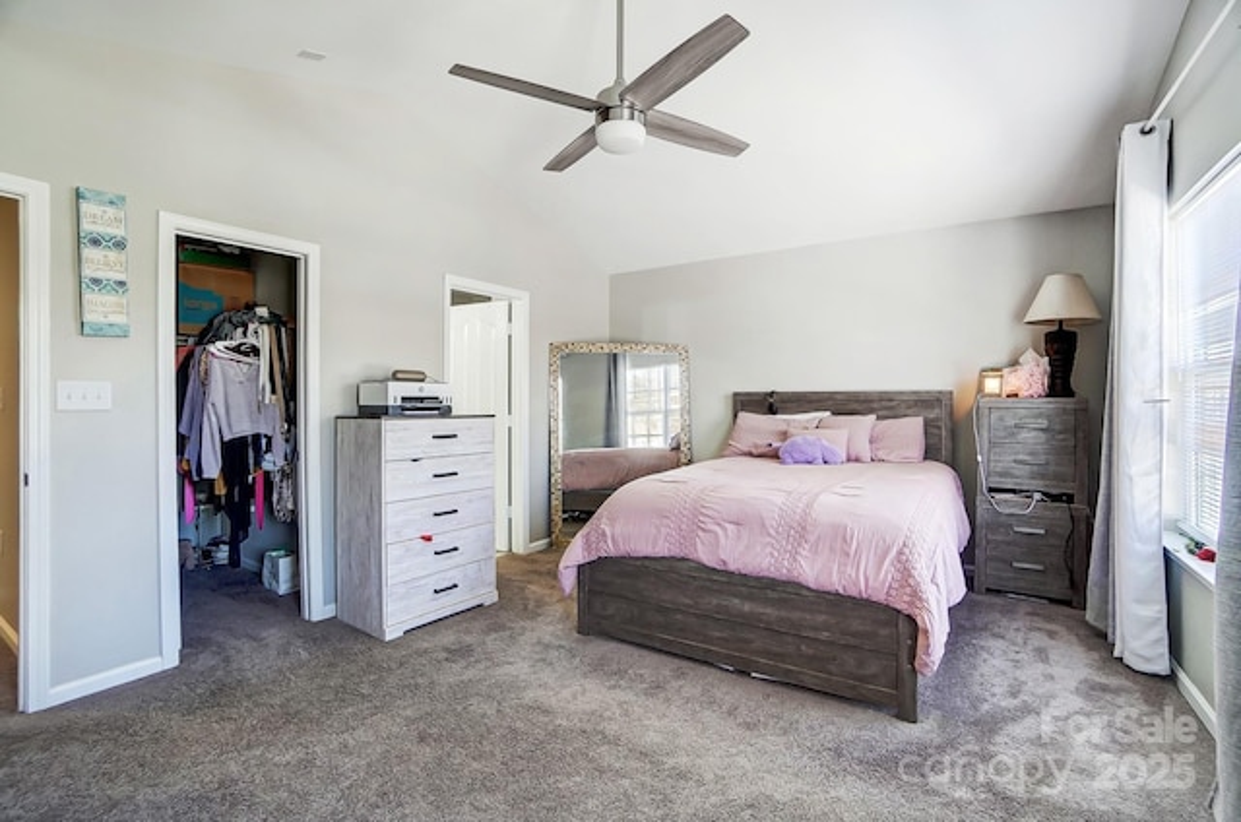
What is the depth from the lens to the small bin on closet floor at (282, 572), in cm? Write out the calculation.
Opposite edges: (280, 549), (280, 596)
Real size across the line of sight: about 28.7 cm
Size in pixels = 596 - 549 = 47 px
Focal length: about 620 px
Distance from the camera = focal length * real size / size in pixels = 620 * 28.7 / 47 = 378.6 cm
